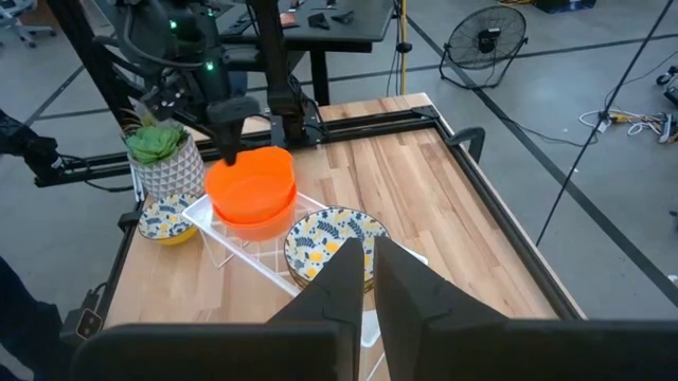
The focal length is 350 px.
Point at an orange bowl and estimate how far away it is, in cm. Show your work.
Location: (250, 188)
Edges: (210, 196), (294, 178)
Apparent size = sqrt((294 - 210)^2 + (196 - 178)^2) = 86 px
Physical size: about 11.9 cm
Distance from the camera = focal length * physical size / apparent size = 350 * 11.9 / 86 = 48.4 cm
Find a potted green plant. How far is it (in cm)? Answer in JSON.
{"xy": [163, 153], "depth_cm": 67.3}
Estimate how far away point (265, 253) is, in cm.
46.8
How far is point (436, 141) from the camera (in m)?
0.863
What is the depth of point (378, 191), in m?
0.750
